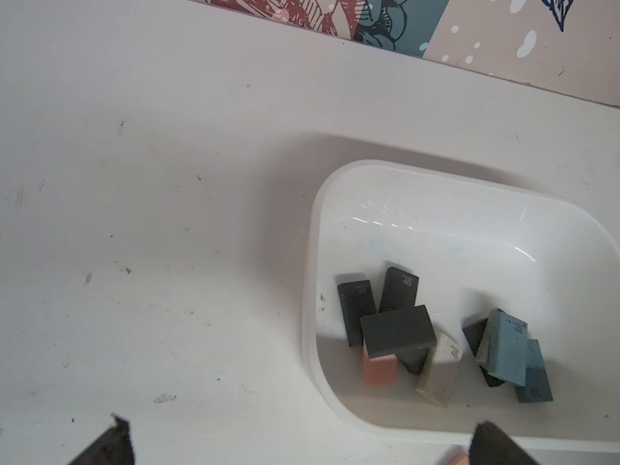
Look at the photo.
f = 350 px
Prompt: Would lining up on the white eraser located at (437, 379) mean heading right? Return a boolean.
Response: true

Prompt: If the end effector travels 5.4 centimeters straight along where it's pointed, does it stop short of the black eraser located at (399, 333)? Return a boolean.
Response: true

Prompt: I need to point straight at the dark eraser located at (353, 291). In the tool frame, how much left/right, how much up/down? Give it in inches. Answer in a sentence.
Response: It's 1.7 inches right and 2.6 inches down in the gripper's frame.

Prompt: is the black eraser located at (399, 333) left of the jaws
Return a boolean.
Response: false

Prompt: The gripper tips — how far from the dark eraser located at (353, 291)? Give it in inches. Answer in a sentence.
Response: The dark eraser located at (353, 291) lies roughly 7.0 inches from the fingertips.

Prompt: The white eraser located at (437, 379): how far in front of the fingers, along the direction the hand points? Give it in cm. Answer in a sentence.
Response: The approach depth from the fingertips to the white eraser located at (437, 379) is about 12.3 centimeters.

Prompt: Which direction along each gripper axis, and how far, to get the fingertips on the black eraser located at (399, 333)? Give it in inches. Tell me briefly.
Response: It's 2.6 inches right, 2.7 inches down and 4.7 inches forward.

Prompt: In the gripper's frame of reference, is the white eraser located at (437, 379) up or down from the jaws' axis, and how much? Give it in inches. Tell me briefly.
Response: The gripper should go 4.4 inches down.

